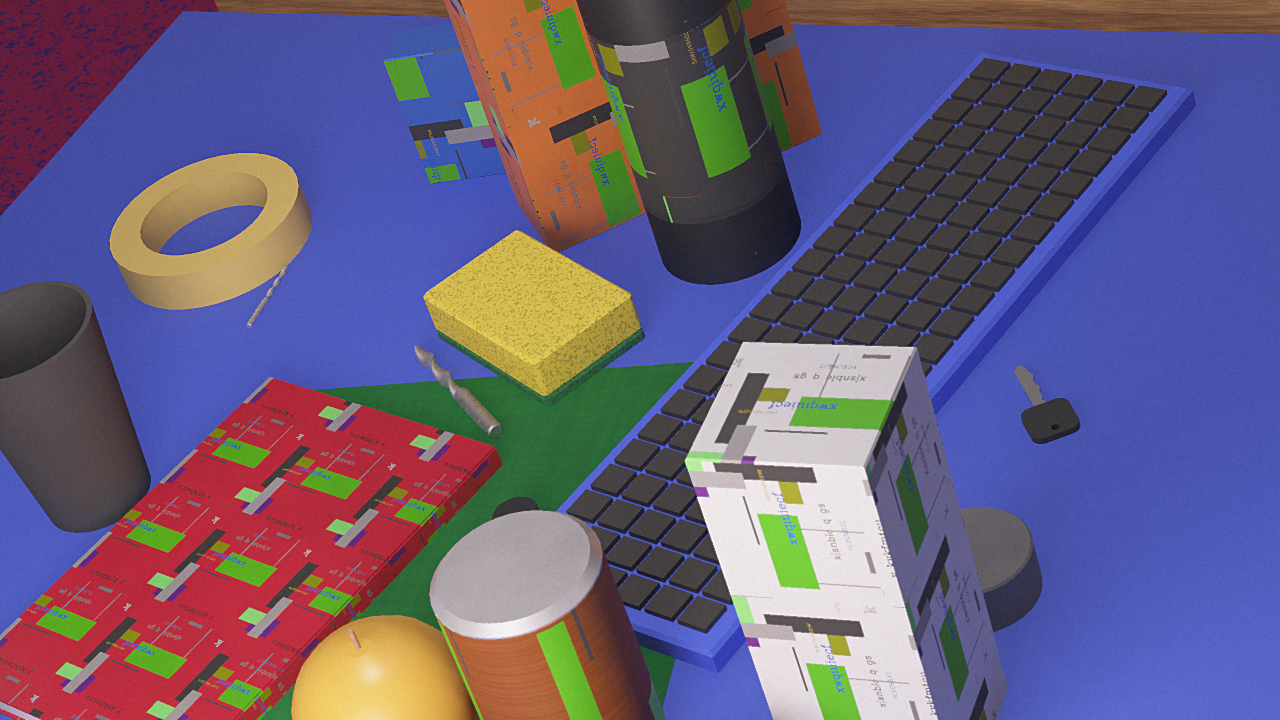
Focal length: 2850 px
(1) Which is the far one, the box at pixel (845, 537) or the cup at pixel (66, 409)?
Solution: Of the box at pixel (845, 537) and the cup at pixel (66, 409), the one with the larger depth is the cup.
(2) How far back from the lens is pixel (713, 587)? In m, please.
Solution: Measured from the camera, pixel (713, 587) is 1.27m away.
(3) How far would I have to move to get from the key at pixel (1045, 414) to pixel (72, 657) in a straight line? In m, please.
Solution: A straight line from the key at pixel (1045, 414) to pixel (72, 657) would be 0.47m long.
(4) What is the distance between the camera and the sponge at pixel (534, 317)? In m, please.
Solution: The depth at the sponge at pixel (534, 317) is 1.43m.
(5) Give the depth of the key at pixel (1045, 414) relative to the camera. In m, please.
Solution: The picture puts the key at pixel (1045, 414) at a depth of 1.32m.
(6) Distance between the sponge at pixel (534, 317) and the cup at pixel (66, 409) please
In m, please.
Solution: The Euclidean distance from the sponge at pixel (534, 317) to the cup at pixel (66, 409) measures 0.24m.
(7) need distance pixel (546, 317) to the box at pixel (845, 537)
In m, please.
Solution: Straight-line distance, pixel (546, 317) to the box at pixel (845, 537): 0.40m.
